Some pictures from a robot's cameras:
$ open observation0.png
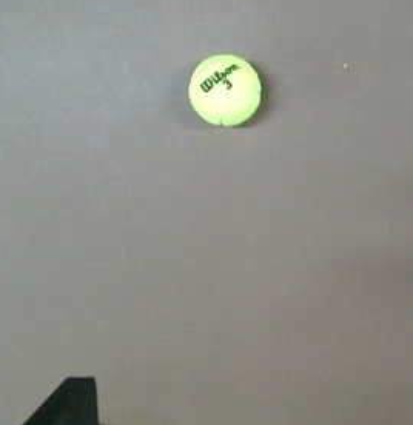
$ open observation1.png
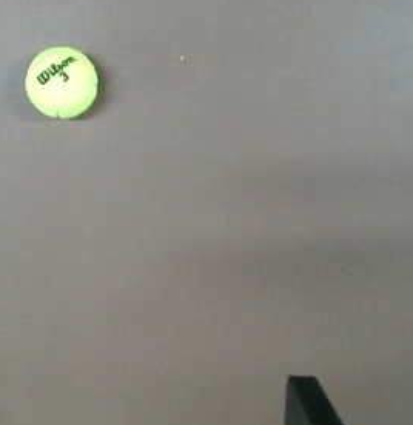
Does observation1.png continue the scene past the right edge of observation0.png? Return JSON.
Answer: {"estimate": "yes"}
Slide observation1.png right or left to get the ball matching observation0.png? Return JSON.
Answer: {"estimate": "right"}
